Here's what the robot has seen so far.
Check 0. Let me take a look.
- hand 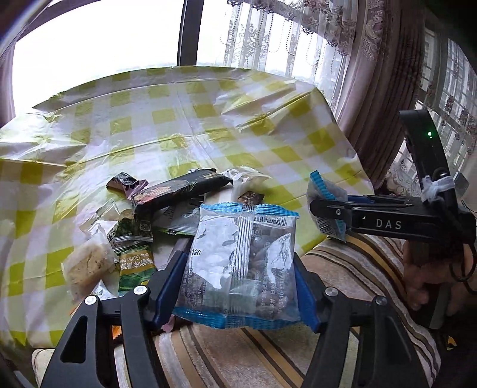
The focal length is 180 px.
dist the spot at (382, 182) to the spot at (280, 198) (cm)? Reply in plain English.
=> They're about 175.3 cm apart.
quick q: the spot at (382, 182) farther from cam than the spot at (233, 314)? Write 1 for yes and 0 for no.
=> 1
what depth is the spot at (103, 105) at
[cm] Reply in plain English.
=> The spot at (103, 105) sits about 34.5 cm away.
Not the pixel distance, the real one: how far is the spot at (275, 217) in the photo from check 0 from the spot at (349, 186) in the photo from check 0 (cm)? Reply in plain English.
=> They're about 32.6 cm apart.
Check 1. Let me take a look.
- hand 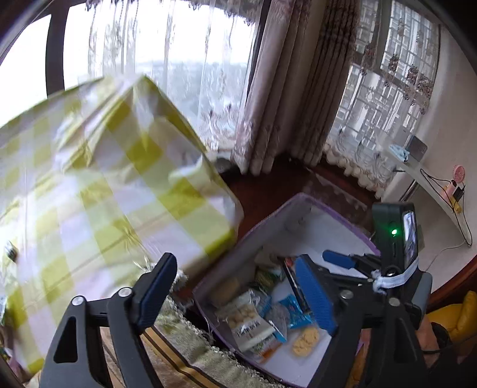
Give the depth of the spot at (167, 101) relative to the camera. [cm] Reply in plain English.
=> About 28.4 cm.
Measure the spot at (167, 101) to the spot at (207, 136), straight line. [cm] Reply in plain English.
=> Estimated: 79.0 cm.
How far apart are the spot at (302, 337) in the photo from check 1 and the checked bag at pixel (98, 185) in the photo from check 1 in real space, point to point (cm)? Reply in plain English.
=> roughly 45.1 cm
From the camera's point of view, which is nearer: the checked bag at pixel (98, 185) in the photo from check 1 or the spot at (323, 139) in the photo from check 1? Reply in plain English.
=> The checked bag at pixel (98, 185) in the photo from check 1, it seems.
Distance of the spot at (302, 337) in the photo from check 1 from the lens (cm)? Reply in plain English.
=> Somewhere near 25.5 cm.
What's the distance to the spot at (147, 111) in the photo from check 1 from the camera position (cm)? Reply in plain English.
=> Approximately 25.6 cm.
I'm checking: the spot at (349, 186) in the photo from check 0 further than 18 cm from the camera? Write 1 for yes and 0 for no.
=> 1
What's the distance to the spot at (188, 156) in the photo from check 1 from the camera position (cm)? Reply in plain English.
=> I'd estimate 27.7 cm.
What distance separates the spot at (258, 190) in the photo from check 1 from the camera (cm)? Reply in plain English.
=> It's about 134.4 cm away.
